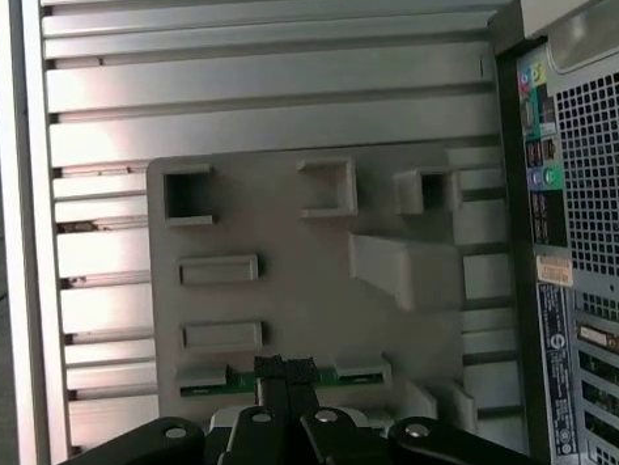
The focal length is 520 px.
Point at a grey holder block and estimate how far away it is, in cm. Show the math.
Location: (420, 274)
Opposite edges: (401, 309), (409, 241)
Apparent span = √((409 − 401)² + (309 − 241)²) = 68 px
Actual span ≈ 3.1 cm
Distance from the camera = focal length × actual span ÷ apparent span = 520 × 3.1 ÷ 68 = 23.7 cm
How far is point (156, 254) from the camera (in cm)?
36.4
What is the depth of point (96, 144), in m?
0.375
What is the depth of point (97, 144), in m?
0.375
